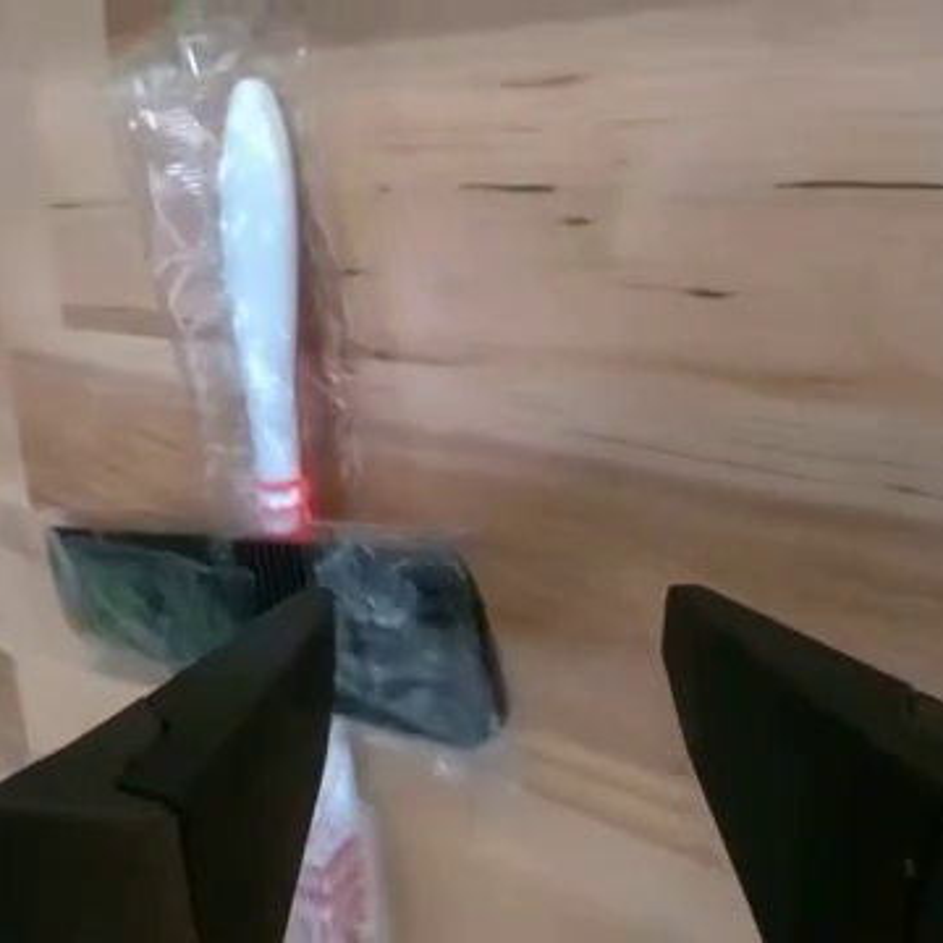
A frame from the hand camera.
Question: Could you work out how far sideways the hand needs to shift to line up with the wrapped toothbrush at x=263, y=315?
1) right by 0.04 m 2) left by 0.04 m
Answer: 2) left by 0.04 m

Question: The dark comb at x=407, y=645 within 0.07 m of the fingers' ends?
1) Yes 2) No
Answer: 1) Yes

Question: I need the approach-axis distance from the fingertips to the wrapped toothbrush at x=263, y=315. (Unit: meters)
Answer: 0.04 m.

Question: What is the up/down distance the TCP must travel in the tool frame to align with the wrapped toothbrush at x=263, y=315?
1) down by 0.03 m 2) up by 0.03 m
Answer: 2) up by 0.03 m

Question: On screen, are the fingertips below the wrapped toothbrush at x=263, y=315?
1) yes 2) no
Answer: 1) yes

